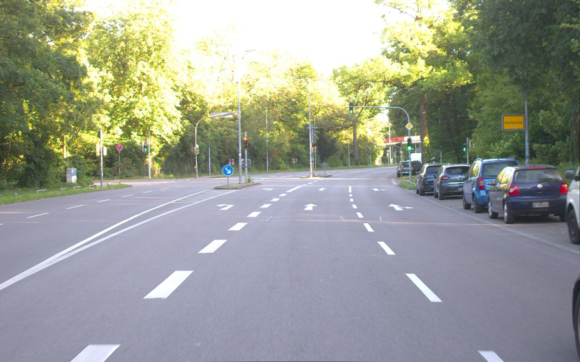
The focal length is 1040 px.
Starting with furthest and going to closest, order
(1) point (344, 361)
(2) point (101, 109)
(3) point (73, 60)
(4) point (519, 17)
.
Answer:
1. (2) point (101, 109)
2. (3) point (73, 60)
3. (4) point (519, 17)
4. (1) point (344, 361)

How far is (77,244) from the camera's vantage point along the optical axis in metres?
19.1

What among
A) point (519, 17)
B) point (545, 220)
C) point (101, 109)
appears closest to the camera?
point (545, 220)

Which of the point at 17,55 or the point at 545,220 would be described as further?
the point at 17,55

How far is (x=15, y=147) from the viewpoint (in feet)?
207

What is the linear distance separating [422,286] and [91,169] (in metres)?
60.3

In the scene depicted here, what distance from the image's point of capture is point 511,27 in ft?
135

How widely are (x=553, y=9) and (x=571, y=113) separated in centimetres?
961

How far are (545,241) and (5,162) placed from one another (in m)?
47.7

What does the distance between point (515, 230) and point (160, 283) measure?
12.5 meters

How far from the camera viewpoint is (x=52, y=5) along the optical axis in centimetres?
4997

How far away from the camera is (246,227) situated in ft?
80.3

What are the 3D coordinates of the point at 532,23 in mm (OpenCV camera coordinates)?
(9569, -5980, 40576)

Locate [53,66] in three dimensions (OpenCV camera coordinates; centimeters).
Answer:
(-1138, -534, 5014)

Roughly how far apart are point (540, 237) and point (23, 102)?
30684 millimetres

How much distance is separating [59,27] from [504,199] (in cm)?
3540

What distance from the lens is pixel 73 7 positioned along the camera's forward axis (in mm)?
54850

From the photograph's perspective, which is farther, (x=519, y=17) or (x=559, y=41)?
(x=559, y=41)

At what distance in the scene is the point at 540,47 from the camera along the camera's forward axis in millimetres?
41529

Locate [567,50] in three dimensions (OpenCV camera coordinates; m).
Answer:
(10.68, -4.81, 39.50)

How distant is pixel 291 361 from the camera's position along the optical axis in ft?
26.3

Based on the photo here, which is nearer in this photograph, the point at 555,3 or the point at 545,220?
the point at 545,220

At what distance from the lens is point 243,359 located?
809 centimetres
